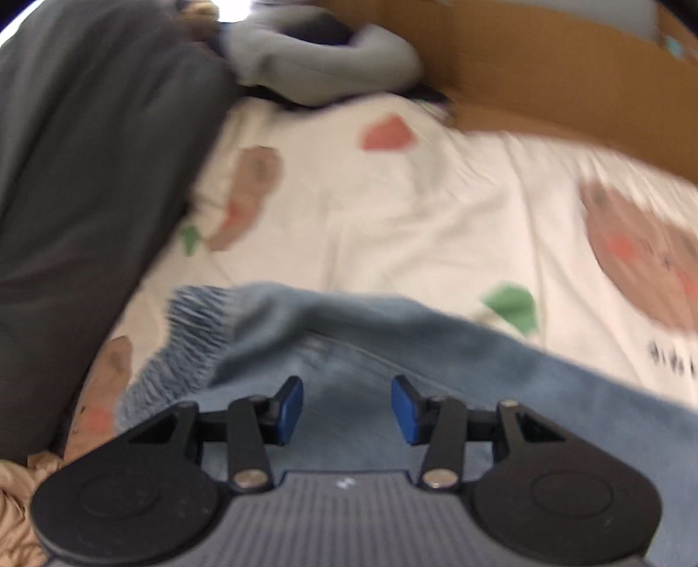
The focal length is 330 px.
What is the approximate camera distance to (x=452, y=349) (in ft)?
0.66

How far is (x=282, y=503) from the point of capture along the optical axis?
5.2cm

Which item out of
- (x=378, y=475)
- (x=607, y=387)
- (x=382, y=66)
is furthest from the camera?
(x=382, y=66)

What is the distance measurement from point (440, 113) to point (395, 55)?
0.374 feet

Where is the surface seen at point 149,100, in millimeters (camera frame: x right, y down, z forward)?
(-251, -249, 289)

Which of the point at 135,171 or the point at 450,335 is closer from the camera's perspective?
the point at 450,335

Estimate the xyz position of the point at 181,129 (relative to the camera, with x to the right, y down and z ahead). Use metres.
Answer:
(-0.216, -0.217, 0.331)

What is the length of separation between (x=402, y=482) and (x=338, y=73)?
418 millimetres

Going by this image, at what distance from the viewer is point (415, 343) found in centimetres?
20.1

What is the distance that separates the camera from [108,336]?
0.32 metres

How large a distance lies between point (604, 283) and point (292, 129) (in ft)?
1.24

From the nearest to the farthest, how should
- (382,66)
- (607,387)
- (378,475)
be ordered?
1. (378,475)
2. (607,387)
3. (382,66)

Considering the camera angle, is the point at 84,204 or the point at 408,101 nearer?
the point at 84,204

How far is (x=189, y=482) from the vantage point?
5.4 centimetres

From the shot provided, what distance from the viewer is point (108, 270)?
302mm

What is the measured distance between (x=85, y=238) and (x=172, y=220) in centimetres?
12.5

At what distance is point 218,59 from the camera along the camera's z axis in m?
0.35

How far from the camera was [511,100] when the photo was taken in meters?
0.39

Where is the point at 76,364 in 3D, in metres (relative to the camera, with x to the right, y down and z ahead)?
(-0.326, 0.078, 0.275)

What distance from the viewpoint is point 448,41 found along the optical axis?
36.0 centimetres

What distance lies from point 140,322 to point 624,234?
0.52 metres

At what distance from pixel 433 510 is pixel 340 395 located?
14.8 cm

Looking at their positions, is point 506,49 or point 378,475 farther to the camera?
point 506,49
